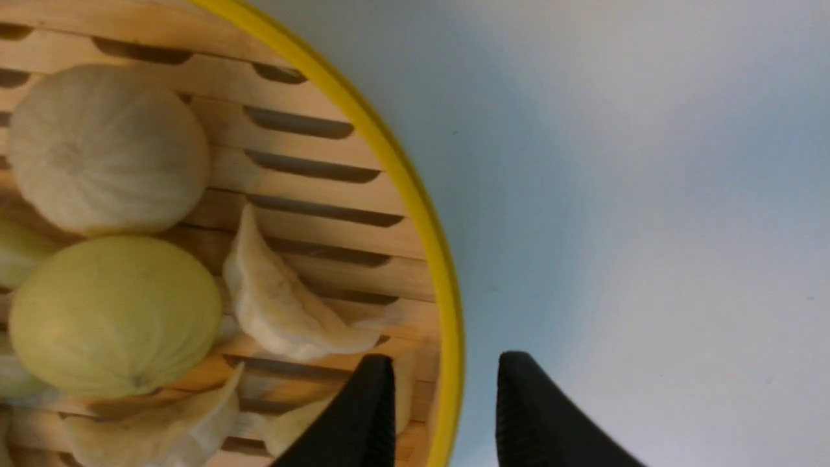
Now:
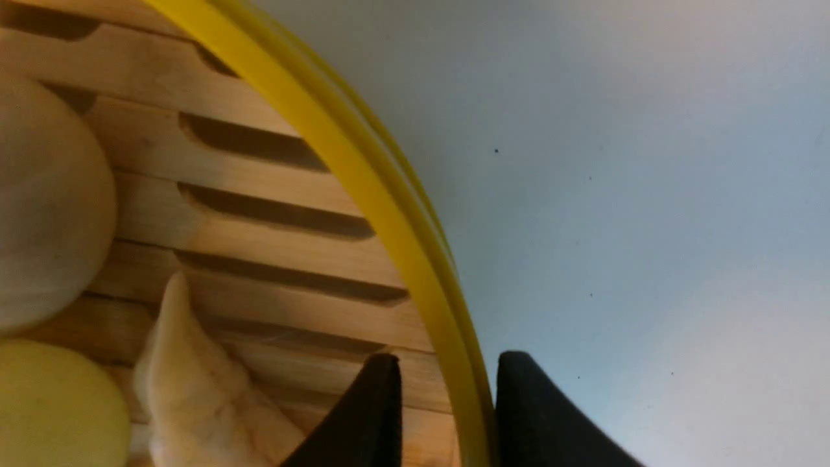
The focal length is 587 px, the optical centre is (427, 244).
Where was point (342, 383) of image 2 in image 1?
[352, 287]
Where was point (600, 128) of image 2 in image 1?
[515, 114]
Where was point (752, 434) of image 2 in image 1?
[658, 335]
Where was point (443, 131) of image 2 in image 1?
[411, 122]
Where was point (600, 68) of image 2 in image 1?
[510, 75]
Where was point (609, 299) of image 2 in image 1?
[537, 234]
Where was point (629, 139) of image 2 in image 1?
[535, 120]
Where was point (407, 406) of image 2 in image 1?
[397, 302]
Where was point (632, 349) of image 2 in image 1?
[558, 270]
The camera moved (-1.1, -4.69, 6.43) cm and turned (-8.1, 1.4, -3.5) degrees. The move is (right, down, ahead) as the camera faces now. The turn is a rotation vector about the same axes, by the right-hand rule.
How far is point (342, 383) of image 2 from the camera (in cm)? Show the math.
Same point in image 1: (352, 287)
Lens distortion: small
With the camera's turn undone = (352, 287) rotated by (8.1, -1.4, 3.5) degrees = (337, 199)
Shift in y = 199 - 383 = -184 px
Pixels from centre = 199 - 244 = -45 px
Depth = (focal length · move down - pixels from centre · move ahead) / shift = (587 · (-4.69) - (-45) · 6.43) / (-184) = (-2753.03 - (-289.35)) / (-184) = -2463.68 / (-184) = 13.4 cm
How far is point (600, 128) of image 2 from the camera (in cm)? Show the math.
Same point in image 1: (515, 114)
Lens distortion: small
With the camera's turn undone = (515, 114) rotated by (8.1, -1.4, 3.5) degrees = (514, 30)
Shift in y = 30 - 128 = -98 px
Pixels from centre = 30 - 244 = -214 px
Depth = (focal length · move down - pixels from centre · move ahead) / shift = (587 · (-4.69) - (-214) · 6.43) / (-98) = (-2753.03 - (-1376.02)) / (-98) = -1377.01 / (-98) = 14.1 cm
